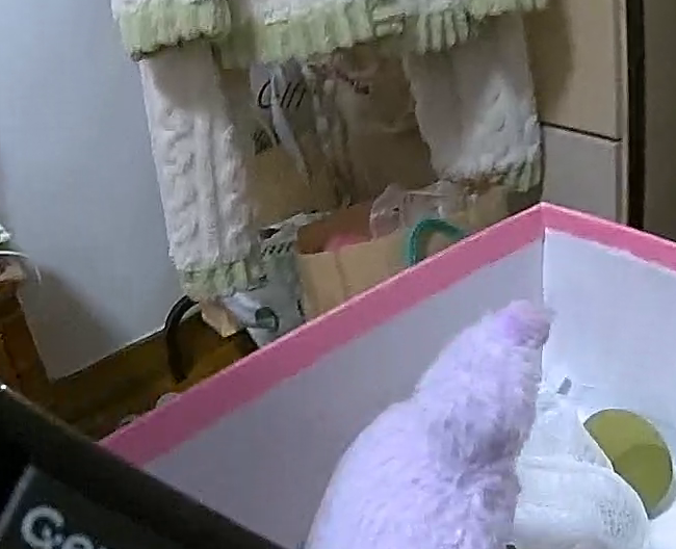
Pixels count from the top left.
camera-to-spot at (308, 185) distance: 1.5 meters
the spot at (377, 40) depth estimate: 1.0 meters
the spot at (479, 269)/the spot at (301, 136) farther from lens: The spot at (301, 136)
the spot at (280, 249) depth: 1.3 meters
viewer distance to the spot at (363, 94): 1.4 meters
